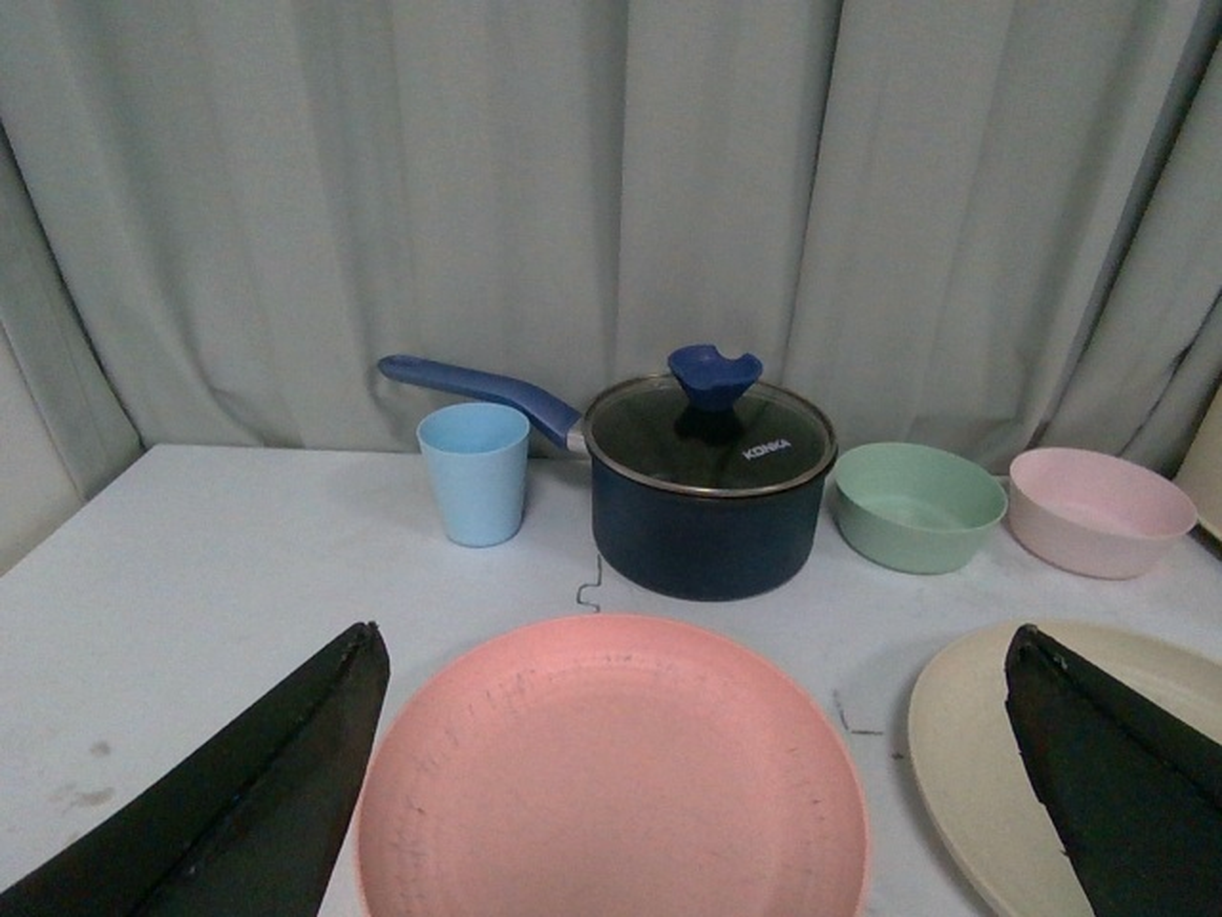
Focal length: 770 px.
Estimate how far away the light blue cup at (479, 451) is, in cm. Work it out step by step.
Actual size ≈ 10.3 cm
Endpoints: (466, 403), (503, 540)
Size in pixels = √((503 − 466)² + (540 − 403)²) = 142 px
Distance = focal length × actual size ÷ size in pixels = 770 × 10.3 ÷ 142 = 55.9 cm
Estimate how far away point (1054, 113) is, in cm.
48.2
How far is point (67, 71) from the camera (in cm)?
46.8
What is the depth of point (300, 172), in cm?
50.3
